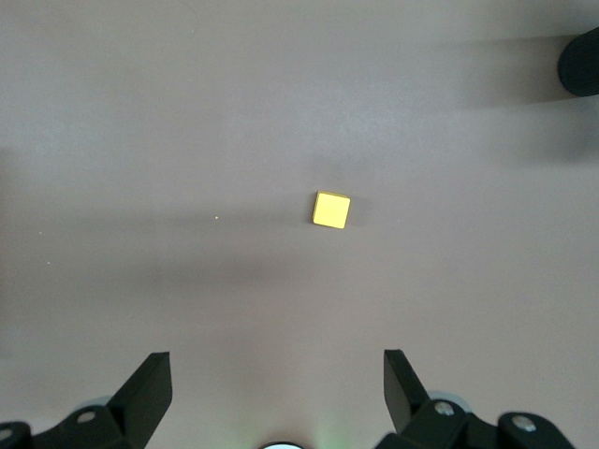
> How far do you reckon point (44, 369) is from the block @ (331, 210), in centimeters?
62.3 centimetres
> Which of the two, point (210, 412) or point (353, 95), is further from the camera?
Point (210, 412)
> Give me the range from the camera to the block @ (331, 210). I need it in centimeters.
57.0 centimetres
